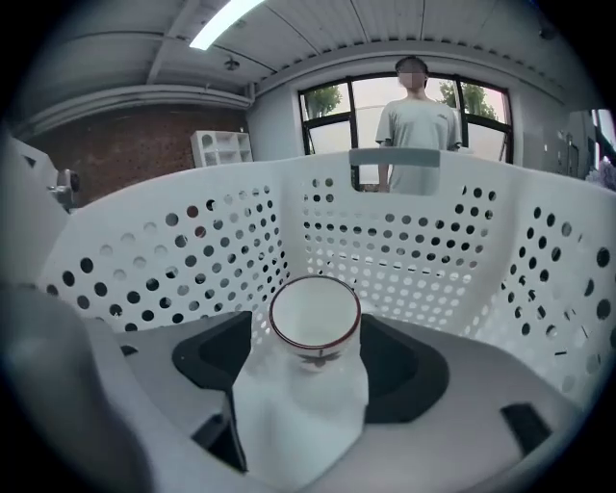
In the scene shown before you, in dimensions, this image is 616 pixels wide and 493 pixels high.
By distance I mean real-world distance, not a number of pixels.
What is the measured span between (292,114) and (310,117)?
0.369m

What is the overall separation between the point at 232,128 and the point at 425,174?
307.7cm

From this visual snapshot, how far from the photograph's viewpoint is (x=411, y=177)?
717 mm

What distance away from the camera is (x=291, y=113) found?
1960mm

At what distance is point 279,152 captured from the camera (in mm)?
2387

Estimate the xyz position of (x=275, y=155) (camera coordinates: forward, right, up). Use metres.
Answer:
(2.439, -0.601, 1.655)

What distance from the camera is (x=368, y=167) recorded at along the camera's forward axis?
209.6cm

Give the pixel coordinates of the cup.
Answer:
(314, 320)

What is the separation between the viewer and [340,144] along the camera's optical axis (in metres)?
2.183

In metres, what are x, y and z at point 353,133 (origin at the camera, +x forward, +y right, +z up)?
(1.918, 0.723, 1.752)

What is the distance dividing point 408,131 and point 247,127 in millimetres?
3052

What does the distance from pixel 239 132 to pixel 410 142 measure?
294.4 centimetres

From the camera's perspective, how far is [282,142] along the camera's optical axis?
89.32 inches

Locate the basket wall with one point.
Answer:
(452,260)

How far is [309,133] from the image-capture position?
2.292 m

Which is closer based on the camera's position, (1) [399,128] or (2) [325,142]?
(1) [399,128]

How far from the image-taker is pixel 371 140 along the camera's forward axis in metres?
1.882
